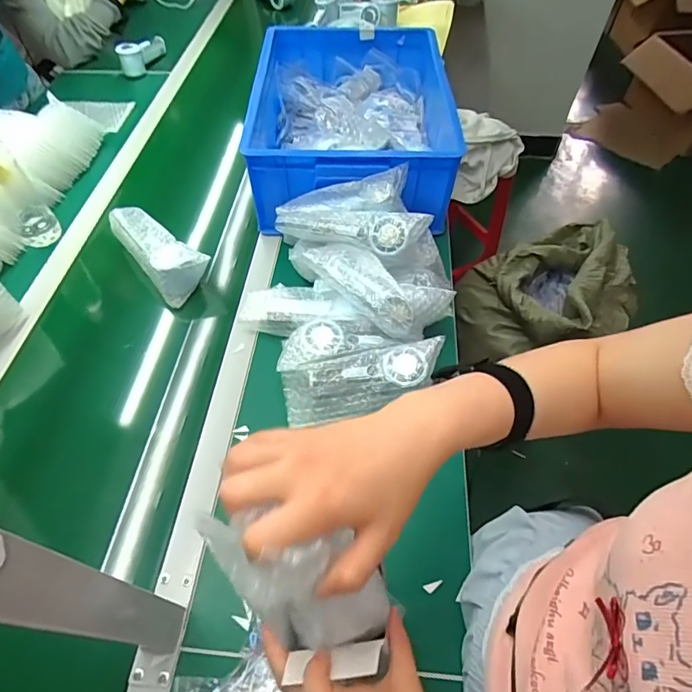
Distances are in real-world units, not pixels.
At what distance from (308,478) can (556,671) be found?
0.664ft

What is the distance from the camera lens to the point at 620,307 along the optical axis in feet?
3.53

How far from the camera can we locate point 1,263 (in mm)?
746

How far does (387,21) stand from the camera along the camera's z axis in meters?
1.10

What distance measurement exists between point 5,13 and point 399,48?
100.7 cm

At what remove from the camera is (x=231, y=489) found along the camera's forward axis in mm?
251

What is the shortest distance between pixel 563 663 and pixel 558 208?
214.4cm

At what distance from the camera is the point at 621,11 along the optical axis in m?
2.12

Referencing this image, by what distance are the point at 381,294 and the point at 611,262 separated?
0.76 meters

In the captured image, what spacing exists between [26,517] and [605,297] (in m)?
1.24

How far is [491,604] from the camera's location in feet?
1.30

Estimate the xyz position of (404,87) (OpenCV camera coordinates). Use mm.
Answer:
(123, -551, 972)

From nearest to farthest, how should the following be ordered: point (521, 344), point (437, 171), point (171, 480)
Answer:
1. point (171, 480)
2. point (437, 171)
3. point (521, 344)

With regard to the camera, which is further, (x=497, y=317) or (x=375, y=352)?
(x=497, y=317)

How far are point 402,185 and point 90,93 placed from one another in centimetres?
95.4

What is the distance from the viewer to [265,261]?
2.615 ft

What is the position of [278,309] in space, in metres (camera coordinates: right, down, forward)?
(-0.101, -0.054, 0.679)

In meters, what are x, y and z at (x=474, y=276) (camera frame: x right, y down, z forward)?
(0.336, -0.181, 1.197)

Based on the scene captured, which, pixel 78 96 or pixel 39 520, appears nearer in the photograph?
pixel 39 520

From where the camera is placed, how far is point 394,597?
485 millimetres

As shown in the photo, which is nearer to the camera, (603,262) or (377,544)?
(377,544)

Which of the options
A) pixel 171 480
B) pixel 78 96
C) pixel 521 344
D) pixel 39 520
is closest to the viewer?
pixel 171 480

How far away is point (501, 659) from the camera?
349mm
